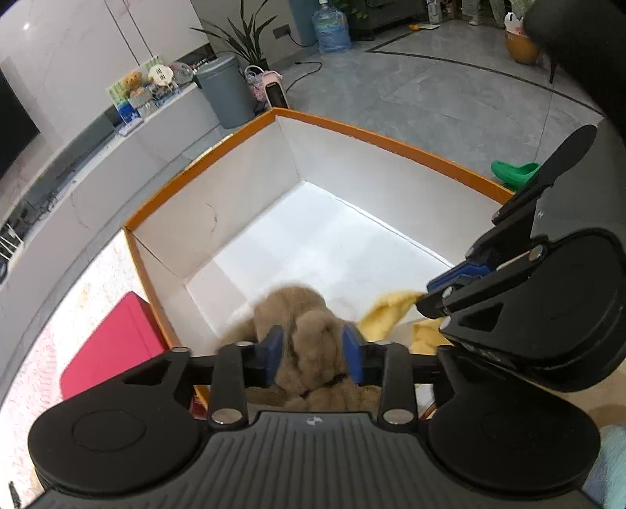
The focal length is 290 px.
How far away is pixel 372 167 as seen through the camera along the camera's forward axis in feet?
0.83

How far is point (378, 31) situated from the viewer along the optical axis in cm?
201.5

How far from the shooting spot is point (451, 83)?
3.931 feet

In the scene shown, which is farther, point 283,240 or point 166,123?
point 166,123

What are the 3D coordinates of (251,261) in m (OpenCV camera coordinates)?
(-0.068, -0.001, 0.311)

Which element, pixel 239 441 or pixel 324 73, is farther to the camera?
pixel 324 73

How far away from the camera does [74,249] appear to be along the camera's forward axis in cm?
121.0

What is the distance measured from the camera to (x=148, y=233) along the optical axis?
0.26m

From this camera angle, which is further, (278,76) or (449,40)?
(449,40)

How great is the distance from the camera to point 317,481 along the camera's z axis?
4.5cm

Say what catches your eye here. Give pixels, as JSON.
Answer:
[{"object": "yellow cloth", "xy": [387, 313]}, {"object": "water bottle", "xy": [331, 31]}, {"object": "brown plush toy", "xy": [308, 345]}]

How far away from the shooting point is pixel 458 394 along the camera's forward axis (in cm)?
6.2

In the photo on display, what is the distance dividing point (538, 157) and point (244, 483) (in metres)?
1.19

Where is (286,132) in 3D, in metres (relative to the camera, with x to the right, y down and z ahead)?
(-0.032, -0.149, 0.311)

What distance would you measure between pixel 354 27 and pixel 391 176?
8.013 ft

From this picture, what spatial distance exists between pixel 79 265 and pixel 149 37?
1.36m

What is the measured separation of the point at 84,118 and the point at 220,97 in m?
0.82

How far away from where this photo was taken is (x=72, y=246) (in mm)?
1193
